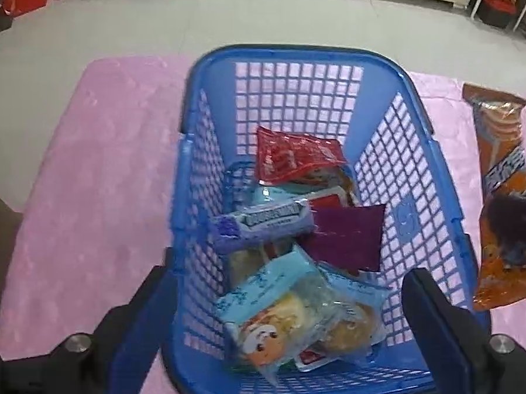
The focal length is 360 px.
Does the purple packet surpass 2.4 cm in width? Answer: yes
How far from the camera would you say the red pouch @ <285, 155> is? In centimetres, please. Answer in a sentence. Answer: I'd say 32.1 cm.
I'd like the distance from the camera to the blue plastic basket. In centimetres, please. Tell me briefly. Answer: About 31.7 cm.
distance from camera to the purple packet? In centimetres, please. Tell me briefly. Answer: 27.3 cm or so.
